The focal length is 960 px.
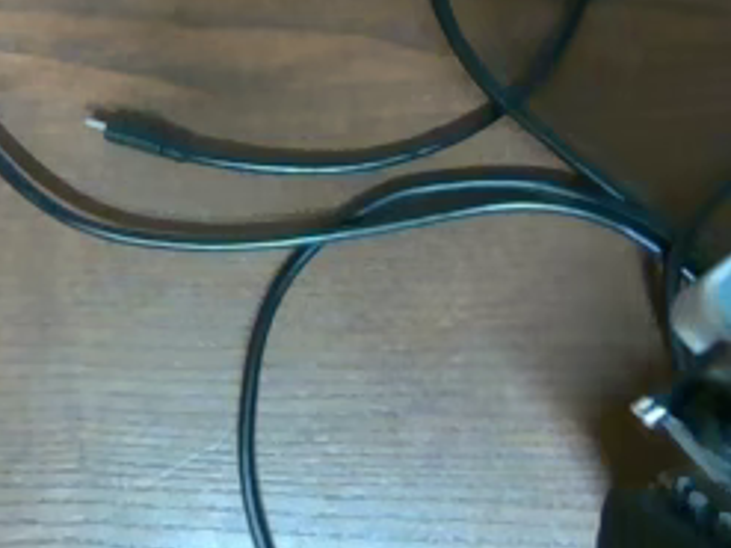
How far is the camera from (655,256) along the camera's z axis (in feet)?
0.959

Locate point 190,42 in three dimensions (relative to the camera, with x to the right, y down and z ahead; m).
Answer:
(-0.053, -0.070, 0.284)

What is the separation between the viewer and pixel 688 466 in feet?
0.957

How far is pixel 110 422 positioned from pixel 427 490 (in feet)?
0.306

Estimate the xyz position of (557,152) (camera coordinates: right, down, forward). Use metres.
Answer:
(0.054, -0.035, 0.289)

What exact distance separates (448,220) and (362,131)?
0.118ft

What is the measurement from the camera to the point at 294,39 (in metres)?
0.286

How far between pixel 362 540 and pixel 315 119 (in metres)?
0.122

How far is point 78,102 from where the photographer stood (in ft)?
0.924

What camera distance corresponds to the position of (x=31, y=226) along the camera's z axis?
0.280 metres

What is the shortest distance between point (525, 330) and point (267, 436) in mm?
80

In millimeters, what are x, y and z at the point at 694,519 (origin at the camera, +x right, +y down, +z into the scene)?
(27, 21, 90)

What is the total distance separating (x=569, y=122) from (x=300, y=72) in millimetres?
79

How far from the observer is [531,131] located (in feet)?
0.948

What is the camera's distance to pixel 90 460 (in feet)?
0.922

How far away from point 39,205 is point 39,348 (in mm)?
43

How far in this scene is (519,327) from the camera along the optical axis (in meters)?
0.290

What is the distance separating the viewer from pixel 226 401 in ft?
0.932
